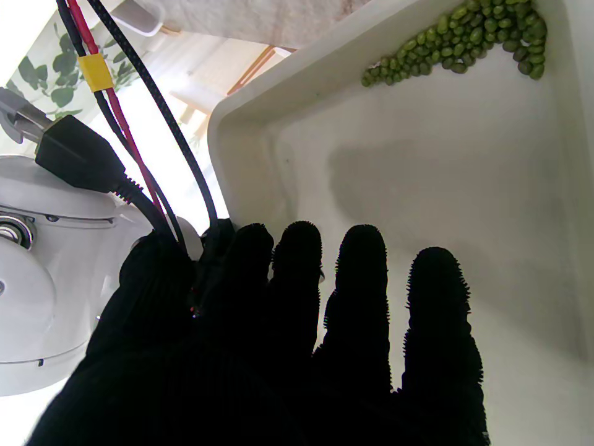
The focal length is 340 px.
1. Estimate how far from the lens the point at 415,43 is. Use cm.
About 16.8 cm from the camera.
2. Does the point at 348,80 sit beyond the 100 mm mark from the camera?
yep
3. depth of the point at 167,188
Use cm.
62.0 cm.
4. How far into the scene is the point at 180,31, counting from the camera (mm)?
About 842 mm from the camera.
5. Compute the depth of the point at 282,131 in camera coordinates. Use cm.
Looks like 25.3 cm.
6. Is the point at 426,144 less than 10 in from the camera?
yep
